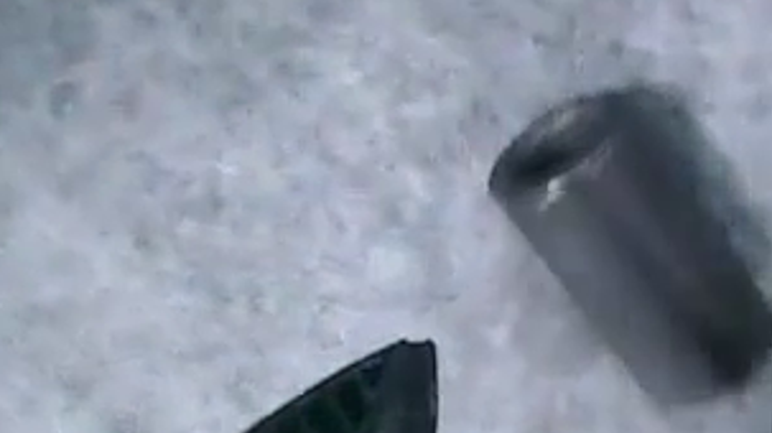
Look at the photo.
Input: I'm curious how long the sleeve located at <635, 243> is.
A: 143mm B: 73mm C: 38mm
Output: C
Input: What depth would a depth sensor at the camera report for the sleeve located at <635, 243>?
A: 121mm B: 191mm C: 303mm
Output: A
